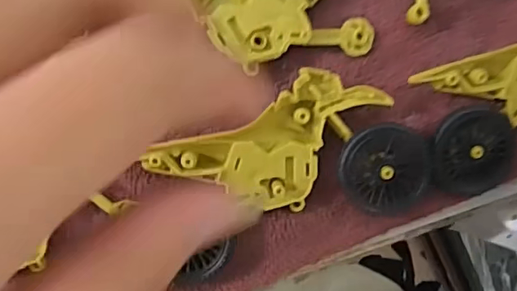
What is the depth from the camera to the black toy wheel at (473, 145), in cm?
21.7
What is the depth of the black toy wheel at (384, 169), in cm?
21.1
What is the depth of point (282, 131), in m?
0.199
